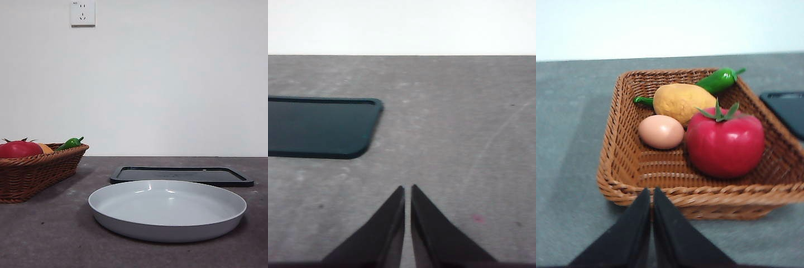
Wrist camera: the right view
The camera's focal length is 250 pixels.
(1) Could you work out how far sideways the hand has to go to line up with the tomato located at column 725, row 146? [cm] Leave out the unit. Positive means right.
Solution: 7.0
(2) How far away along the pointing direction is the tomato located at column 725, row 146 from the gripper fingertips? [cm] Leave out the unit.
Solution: 12.0
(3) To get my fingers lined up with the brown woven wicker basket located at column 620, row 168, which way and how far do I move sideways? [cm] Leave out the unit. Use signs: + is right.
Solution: -3.2
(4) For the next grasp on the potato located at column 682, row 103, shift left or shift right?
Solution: right
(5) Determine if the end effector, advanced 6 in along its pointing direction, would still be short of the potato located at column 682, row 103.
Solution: yes
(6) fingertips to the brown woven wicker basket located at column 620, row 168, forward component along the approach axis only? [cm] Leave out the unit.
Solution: 11.9
